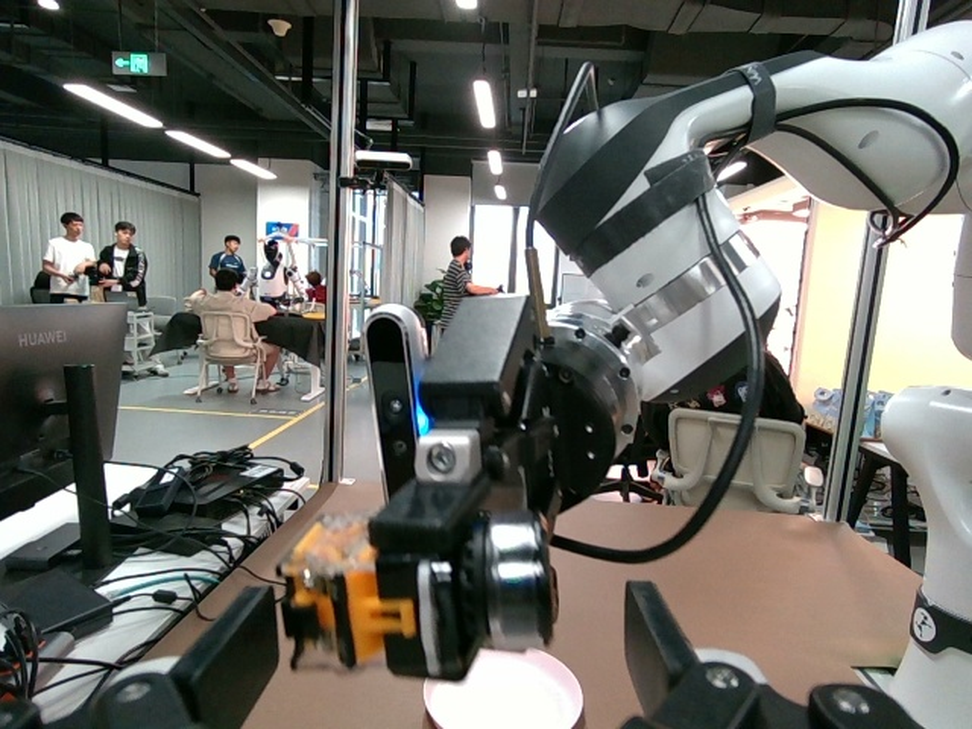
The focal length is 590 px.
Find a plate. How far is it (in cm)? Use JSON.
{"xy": [511, 690], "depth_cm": 70.0}
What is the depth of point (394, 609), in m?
0.153
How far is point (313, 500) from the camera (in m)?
1.321
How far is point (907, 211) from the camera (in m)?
0.446
